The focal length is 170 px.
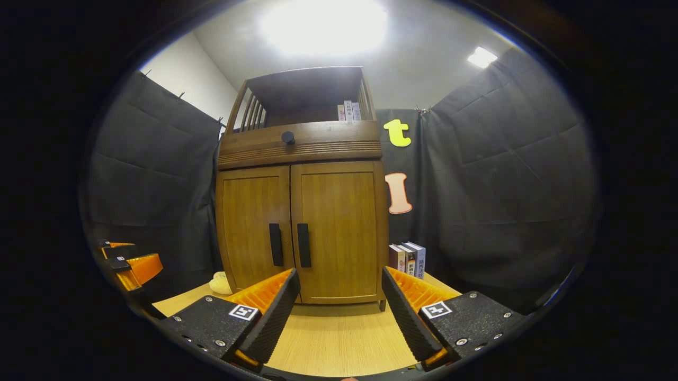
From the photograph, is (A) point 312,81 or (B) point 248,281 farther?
(A) point 312,81

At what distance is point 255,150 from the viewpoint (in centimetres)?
48.2

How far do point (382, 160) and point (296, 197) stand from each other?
284 millimetres

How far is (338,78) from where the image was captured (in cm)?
64.6

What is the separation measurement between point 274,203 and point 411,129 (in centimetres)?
128.5

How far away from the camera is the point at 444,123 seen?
3.032 ft

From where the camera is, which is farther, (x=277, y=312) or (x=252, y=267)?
(x=252, y=267)

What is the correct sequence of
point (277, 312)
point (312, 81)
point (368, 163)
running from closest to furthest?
point (277, 312), point (368, 163), point (312, 81)

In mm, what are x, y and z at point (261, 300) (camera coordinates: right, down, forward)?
(-54, 83, 87)

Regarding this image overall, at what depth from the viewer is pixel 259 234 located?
1.498 feet

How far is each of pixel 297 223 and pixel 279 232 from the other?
0.06 metres

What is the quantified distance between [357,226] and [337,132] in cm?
33.0

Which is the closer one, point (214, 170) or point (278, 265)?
point (278, 265)

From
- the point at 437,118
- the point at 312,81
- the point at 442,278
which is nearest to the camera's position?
the point at 312,81

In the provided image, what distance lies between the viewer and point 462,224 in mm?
738

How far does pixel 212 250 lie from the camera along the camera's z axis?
0.92 metres

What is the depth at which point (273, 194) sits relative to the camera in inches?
18.57

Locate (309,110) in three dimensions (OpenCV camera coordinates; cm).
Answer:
(-17.6, -53.7, 84.5)

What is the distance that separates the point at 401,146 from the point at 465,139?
1.825ft

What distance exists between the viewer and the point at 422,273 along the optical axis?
21.42 inches

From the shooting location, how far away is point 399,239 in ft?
3.77

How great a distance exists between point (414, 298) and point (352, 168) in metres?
0.43

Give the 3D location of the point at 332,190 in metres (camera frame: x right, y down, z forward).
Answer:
(-0.022, -0.012, 0.479)
